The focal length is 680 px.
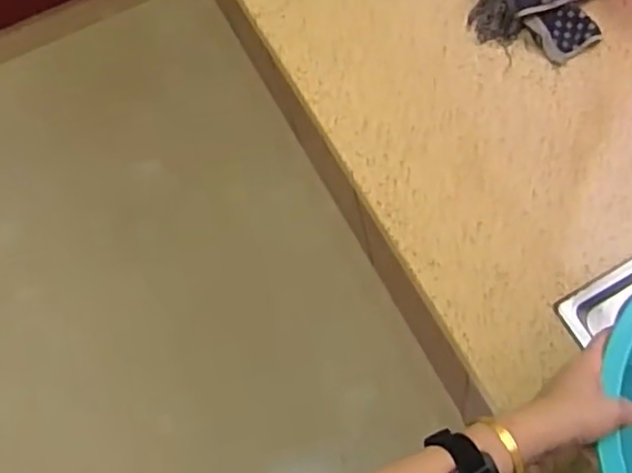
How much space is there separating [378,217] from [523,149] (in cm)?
20.0

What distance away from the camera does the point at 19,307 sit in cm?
185.0

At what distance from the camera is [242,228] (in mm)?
1880

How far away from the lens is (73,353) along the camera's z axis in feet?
5.901

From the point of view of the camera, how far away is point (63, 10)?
2.044m

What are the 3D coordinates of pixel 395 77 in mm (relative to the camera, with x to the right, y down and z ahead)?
(110, -208, 880)

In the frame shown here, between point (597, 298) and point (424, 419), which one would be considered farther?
point (424, 419)

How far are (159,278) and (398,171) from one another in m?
1.185

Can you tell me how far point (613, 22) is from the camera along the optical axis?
86.1 centimetres

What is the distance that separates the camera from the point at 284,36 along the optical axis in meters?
0.932

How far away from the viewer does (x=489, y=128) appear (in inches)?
32.60

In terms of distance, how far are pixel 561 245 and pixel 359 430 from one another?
87.1 cm

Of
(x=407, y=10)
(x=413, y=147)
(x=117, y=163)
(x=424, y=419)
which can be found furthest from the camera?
(x=117, y=163)

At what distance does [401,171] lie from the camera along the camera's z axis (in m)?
0.819

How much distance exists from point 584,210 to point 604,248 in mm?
53

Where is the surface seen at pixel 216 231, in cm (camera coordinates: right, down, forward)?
(-25.5, -1.2, 190.4)

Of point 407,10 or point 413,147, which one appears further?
point 407,10

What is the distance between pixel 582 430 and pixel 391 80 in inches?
21.04

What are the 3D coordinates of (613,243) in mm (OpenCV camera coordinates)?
(343, 9, 733)

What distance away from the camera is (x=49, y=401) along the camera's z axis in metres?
1.761

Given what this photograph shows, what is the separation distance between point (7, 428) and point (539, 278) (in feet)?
4.790

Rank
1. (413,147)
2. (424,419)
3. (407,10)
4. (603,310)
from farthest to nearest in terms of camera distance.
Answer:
(424,419)
(407,10)
(413,147)
(603,310)
